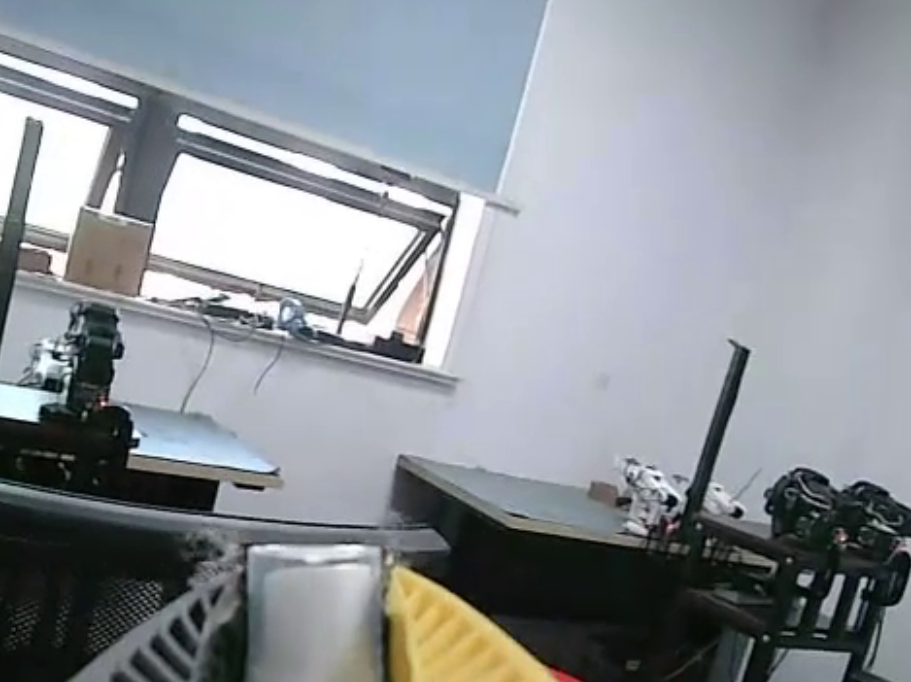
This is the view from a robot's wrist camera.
Can you estimate how wide the box near (111, 245) actually is?
A: 0.17 m
B: 0.36 m
A

Please report the distance between the lens and the box near (111, 245).
A: 8.39 m
B: 2.03 m
C: 3.26 m
D: 5.23 m
B

